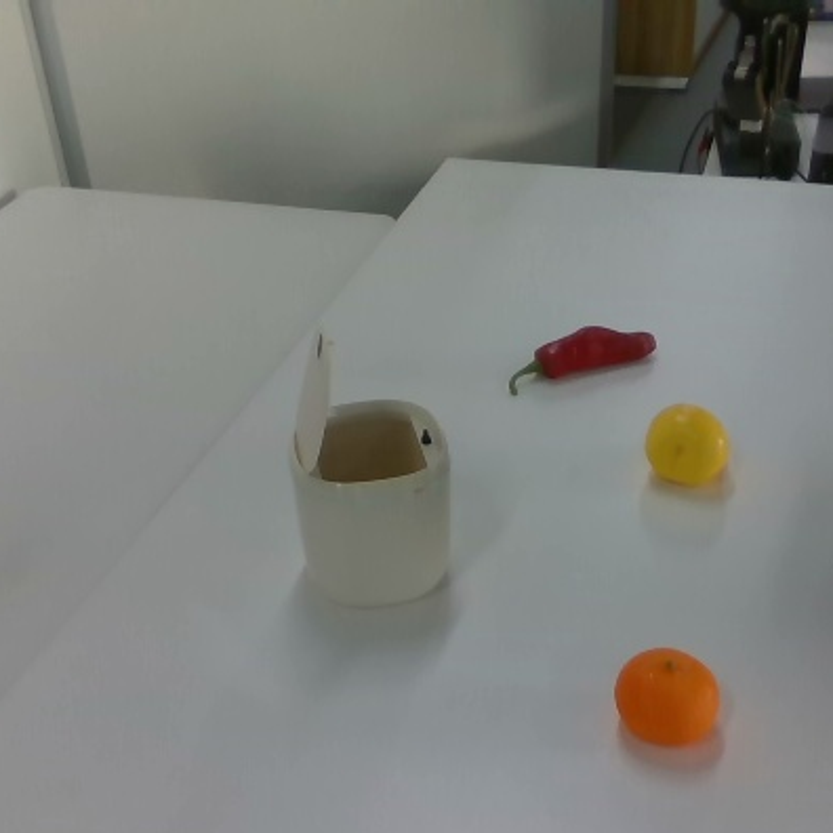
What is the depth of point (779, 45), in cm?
101.7
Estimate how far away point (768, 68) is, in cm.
103.4
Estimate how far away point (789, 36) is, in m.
1.03
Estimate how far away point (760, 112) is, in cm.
104.0
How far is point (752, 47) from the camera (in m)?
1.01
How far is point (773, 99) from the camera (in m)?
1.07
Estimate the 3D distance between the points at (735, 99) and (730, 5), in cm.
7.2
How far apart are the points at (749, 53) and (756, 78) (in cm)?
2.2
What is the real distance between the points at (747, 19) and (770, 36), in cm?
2.9
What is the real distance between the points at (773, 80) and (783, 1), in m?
0.07
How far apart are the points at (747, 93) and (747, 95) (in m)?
0.003
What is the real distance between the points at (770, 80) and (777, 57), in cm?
2.0
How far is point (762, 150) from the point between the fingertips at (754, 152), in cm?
1.4
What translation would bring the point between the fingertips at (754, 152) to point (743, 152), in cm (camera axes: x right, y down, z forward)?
-1.2, 0.3, -0.9
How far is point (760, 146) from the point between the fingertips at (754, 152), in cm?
1.5
